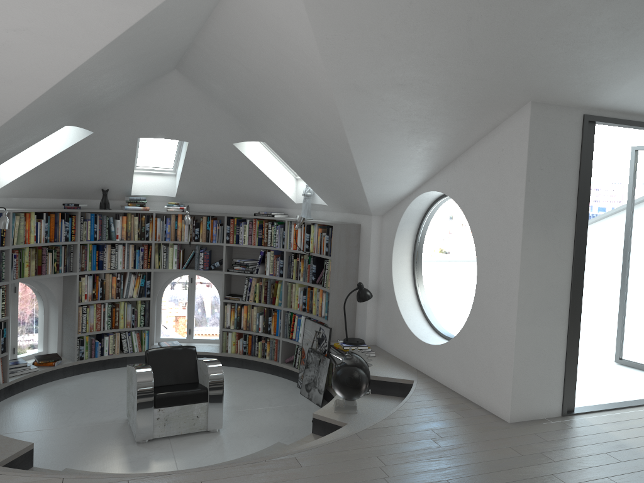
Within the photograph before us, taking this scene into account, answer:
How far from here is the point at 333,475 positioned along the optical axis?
11.0 feet

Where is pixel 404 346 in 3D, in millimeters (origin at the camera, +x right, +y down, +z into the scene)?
(855, 1256, 5764)

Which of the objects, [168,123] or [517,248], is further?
[168,123]

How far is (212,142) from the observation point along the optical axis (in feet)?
21.5

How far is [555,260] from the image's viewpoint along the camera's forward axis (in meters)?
4.34

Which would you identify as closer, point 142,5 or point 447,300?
point 142,5

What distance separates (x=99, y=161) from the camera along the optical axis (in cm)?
653

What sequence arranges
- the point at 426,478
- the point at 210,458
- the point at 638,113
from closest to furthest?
1. the point at 426,478
2. the point at 638,113
3. the point at 210,458

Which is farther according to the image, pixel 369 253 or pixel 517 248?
pixel 369 253

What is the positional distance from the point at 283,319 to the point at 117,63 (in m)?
4.22

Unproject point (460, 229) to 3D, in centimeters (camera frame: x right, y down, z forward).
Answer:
(794, 26, 3206)

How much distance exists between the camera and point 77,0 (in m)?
2.75

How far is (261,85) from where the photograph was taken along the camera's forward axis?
4.49m

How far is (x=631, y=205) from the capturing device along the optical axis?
5.96m

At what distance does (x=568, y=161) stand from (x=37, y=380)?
19.9ft

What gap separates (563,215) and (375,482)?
247 cm

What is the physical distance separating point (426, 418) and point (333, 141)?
234 cm

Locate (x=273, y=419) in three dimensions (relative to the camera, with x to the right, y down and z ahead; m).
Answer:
(-0.51, 2.04, 5.84)

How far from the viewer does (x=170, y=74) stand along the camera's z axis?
5612 mm

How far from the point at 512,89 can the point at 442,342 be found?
255 centimetres

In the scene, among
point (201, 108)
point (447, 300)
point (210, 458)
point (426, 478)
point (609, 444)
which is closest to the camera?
point (426, 478)

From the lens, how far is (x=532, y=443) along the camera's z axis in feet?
12.9

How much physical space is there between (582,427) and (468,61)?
2.89 metres
